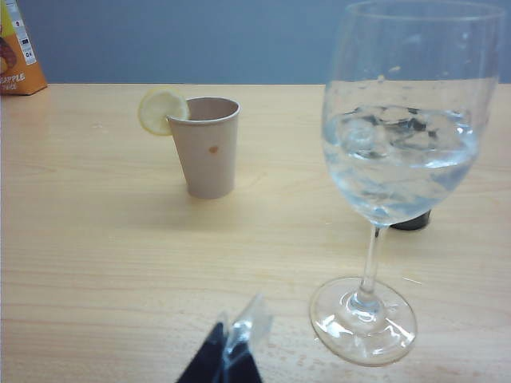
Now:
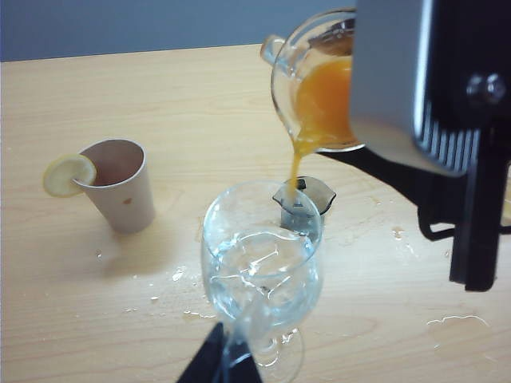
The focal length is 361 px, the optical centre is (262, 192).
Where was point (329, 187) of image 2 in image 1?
hidden
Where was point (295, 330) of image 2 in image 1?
[400, 308]
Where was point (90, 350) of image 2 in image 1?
[145, 291]
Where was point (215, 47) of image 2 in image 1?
[305, 84]
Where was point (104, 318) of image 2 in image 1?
[166, 264]
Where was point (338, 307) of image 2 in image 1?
[459, 293]
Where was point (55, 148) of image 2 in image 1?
[146, 135]
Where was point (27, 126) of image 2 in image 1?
[125, 120]
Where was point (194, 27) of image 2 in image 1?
[288, 63]
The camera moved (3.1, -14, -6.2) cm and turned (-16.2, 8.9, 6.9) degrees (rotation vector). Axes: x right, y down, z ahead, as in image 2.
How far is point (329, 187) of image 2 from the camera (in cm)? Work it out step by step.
In image 1: hidden, so can't triangulate
Depth by eye ≈ 48.0 cm
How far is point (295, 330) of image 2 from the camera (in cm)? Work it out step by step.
In image 1: (400, 308)
Lens distortion: small
Corrected for the turn = (400, 308) rotated by (16.2, -8.9, -6.9) degrees = (340, 187)
Parallax in y = 187 − 330 = -143 px
Pixels from centre = 187 − 192 = -5 px
Depth = (focal length × move down − pixels from centre × move ahead) ÷ parallax = (361 × (-14) − (-5) × (-6.2)) ÷ (-143) = (-5054 − 31) ÷ (-143) = -5085 ÷ (-143) = 35.6 cm
